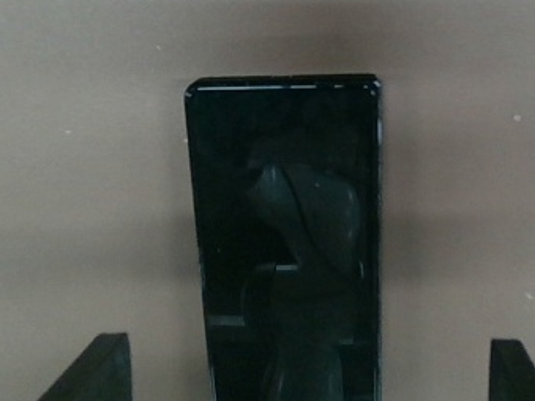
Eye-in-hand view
Depth to the black phone seen at (283, 147), please. Say it as you would aloud.
=> Twenty-two centimetres.
Is the target, the black phone seen at (283, 147), left or right of where the fingers are?
=> Left.
How far is the black phone seen at (283, 147) from the tool's pointing line, up or down, in the wrist camera image? Say it as you would aloud.
=> Up by five centimetres.
